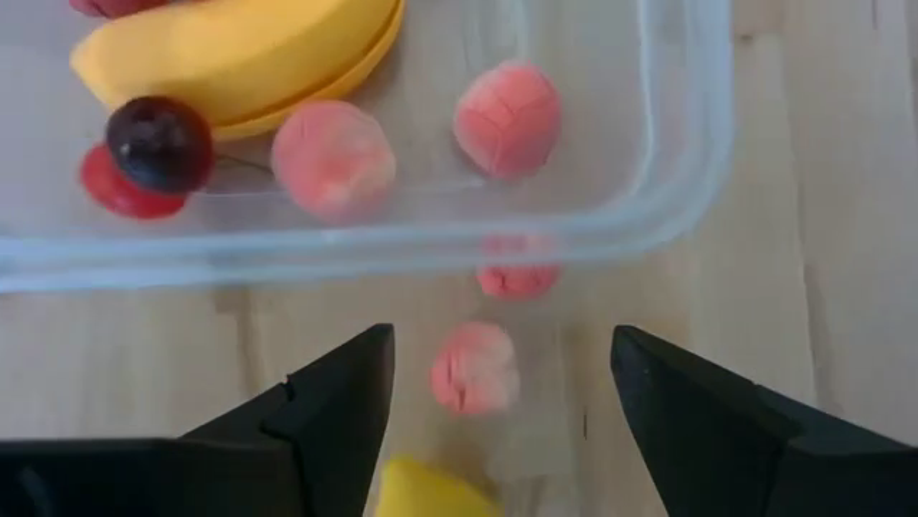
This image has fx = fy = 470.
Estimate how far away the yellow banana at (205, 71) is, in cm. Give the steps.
Physical size ≈ 7.2 cm
Endpoints: (76, 71), (372, 71)
Apparent size = 372 − 76 = 296 px
Distance = focal length × physical size ÷ apparent size = 470 × 7.2 ÷ 296 = 11.4 cm
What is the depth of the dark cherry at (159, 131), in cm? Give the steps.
Physical size ≈ 2.3 cm
Endpoints: (159, 96), (159, 191)
Apparent size = 191 − 96 = 95 px
Distance = focal length × physical size ÷ apparent size = 470 × 2.3 ÷ 95 = 11.4 cm
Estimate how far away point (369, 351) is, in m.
0.090
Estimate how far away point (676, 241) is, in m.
0.148
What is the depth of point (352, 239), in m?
0.140
